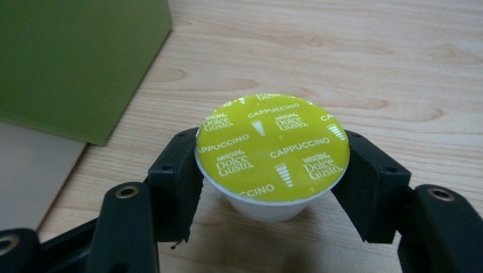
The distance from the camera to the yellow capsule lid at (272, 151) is 7.5 cm.
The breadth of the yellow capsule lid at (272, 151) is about 4.9 cm.
